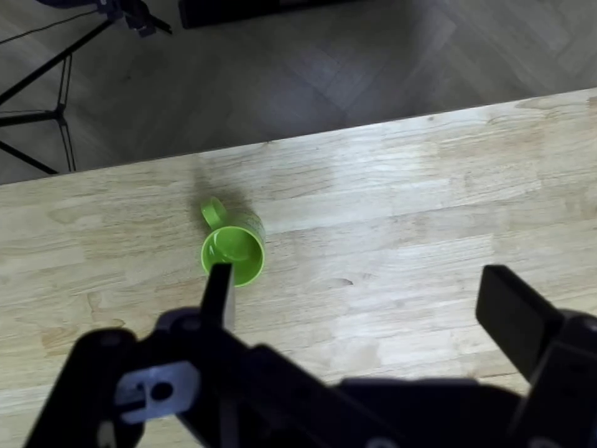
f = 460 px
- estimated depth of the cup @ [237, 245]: 0.68 meters
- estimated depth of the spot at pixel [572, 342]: 0.11 meters
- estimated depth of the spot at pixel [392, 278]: 0.72 meters
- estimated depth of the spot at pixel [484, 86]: 1.32 meters
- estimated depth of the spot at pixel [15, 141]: 1.30 meters
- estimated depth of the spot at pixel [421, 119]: 0.66 meters
